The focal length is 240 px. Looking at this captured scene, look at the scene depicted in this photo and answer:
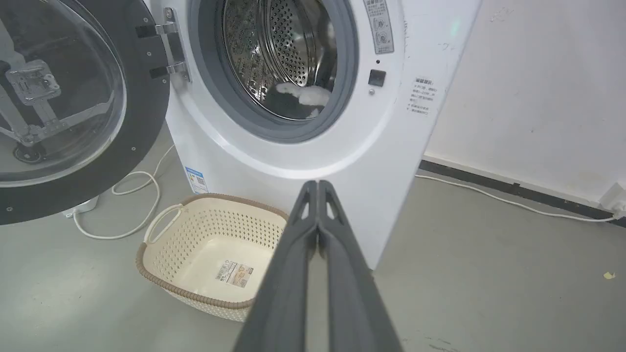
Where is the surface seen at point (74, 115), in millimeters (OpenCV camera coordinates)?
(-369, -93, 360)

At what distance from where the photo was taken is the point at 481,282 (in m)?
0.613

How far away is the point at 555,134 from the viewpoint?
70.7 centimetres

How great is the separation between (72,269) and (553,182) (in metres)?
1.487

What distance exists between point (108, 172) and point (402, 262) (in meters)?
0.716

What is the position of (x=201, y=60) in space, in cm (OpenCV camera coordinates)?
(-22.0, -23.2, 48.0)

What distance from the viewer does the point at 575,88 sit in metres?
0.628

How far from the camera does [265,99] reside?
0.613 m

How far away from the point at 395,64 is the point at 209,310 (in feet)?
1.823

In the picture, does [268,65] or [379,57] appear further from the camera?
[268,65]

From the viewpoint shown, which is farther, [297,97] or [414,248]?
[414,248]

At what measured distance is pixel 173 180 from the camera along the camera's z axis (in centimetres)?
88.1

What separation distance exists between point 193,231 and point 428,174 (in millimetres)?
844

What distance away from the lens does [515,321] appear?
536 mm

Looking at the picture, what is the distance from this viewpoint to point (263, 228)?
0.625 meters

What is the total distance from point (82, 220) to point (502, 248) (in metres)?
1.290

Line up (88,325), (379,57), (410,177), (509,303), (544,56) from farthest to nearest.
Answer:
(544,56)
(509,303)
(88,325)
(410,177)
(379,57)

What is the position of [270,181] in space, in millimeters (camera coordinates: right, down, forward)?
(-95, 17, 572)

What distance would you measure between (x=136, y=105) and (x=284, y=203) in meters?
0.367

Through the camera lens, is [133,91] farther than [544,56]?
No

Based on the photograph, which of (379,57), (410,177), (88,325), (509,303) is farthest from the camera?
(509,303)

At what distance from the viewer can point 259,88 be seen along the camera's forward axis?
62.7 cm

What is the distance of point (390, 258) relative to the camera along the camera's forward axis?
66.5cm
